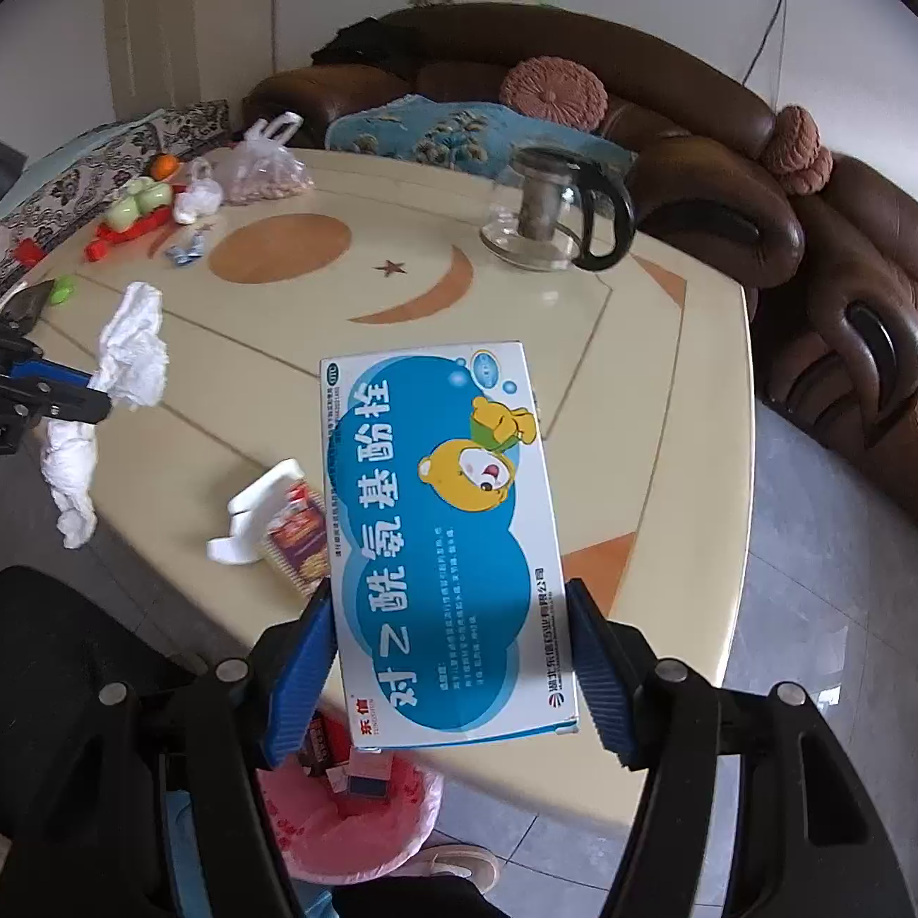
Prompt: Teleop here, how wide is the blue-and-white box at x=450, y=544 so I can set the jaws?
Response: The blue-and-white box at x=450, y=544: about 0.058 meters.

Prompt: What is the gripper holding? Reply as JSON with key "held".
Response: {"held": "blue-and-white medicine box"}

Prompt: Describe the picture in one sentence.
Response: A gripper with blue pads holds up a box with Chinese text in front of a cream table with a glass pot, plastic bags and fruit on it, with a brown leather sofa behind.

